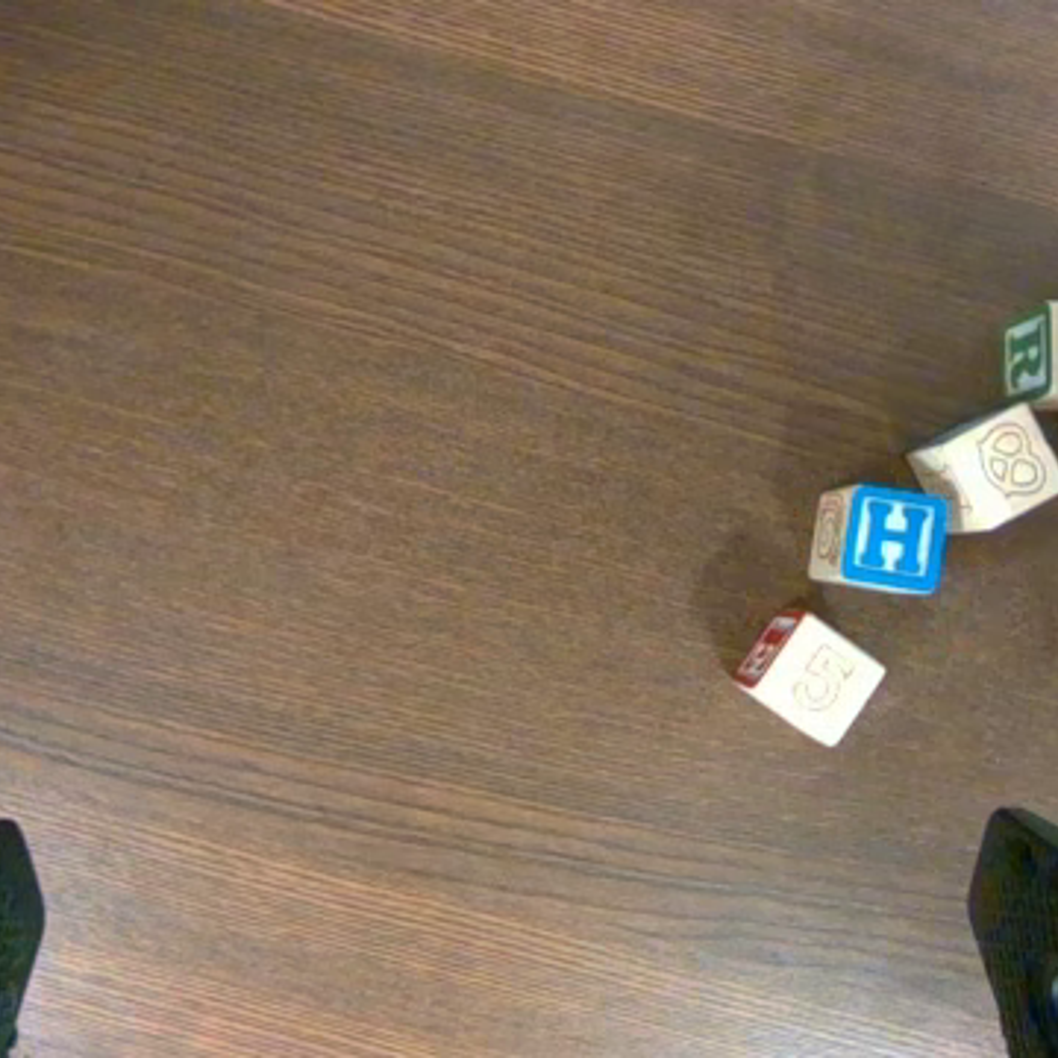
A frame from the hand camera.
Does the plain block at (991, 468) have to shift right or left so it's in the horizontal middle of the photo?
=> Left
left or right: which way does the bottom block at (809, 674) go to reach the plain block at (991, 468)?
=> Right
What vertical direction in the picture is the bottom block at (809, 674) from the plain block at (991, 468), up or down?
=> Down
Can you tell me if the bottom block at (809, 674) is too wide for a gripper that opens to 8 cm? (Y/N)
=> N
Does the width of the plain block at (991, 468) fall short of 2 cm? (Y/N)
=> N
